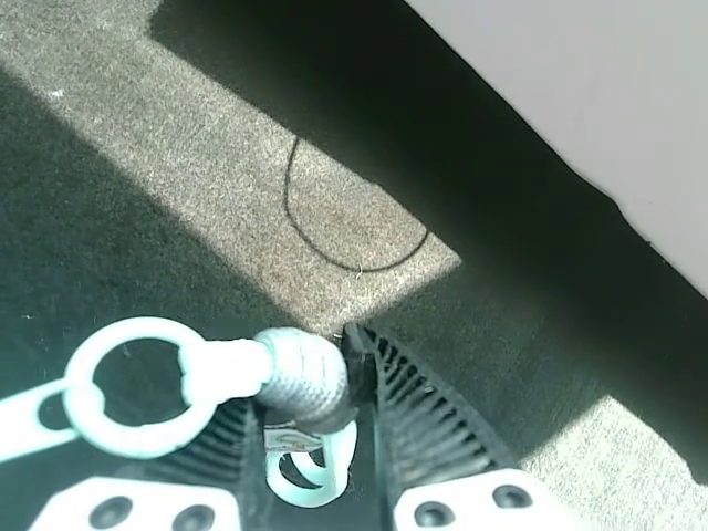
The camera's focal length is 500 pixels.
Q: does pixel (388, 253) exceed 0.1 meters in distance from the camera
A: Yes.
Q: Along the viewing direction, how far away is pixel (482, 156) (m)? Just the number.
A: 0.299
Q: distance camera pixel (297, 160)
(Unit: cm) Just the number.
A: 26.8
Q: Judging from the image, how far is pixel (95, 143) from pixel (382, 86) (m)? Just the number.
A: 0.152
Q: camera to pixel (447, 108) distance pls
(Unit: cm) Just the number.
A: 29.6
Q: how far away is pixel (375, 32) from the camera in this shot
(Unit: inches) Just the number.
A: 11.3
